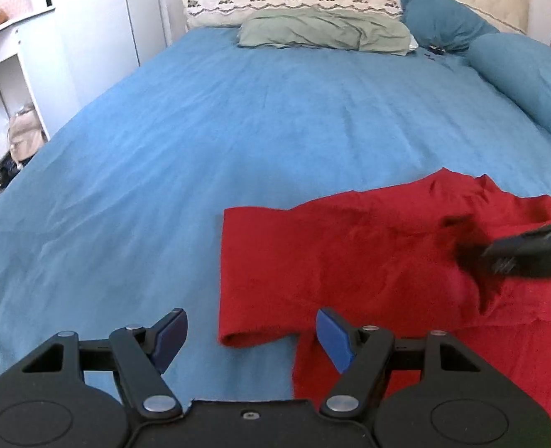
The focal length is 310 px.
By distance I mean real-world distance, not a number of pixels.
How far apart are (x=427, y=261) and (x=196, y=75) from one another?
675 mm

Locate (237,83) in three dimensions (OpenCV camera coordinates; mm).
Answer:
(-80, -314, 636)

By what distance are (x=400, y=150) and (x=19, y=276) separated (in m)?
0.535

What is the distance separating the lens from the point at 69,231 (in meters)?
0.300

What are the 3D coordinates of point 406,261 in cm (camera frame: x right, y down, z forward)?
(12.3, 3.3, 26.9)

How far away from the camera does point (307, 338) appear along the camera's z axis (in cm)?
22.0

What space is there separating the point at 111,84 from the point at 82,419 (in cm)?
116.5

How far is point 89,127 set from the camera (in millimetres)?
486

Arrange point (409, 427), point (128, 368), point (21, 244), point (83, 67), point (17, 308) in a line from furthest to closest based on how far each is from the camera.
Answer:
point (83, 67)
point (21, 244)
point (17, 308)
point (128, 368)
point (409, 427)

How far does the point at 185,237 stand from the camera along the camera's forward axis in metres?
0.305

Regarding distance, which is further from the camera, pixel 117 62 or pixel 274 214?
pixel 117 62

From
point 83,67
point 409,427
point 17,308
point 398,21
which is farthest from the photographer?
point 398,21

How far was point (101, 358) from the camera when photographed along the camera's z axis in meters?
0.080

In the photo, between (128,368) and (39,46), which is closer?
(128,368)

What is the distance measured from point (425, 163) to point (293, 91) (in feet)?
1.048

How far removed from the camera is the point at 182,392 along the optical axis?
0.193 m

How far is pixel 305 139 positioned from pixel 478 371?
418 millimetres

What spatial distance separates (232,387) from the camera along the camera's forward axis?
199mm

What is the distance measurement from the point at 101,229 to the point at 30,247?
100mm

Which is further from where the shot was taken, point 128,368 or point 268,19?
point 268,19

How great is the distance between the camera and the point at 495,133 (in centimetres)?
50.1

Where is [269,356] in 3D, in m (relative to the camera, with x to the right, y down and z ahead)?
(-0.004, 0.100, 0.219)

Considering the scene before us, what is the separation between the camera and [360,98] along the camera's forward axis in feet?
1.909
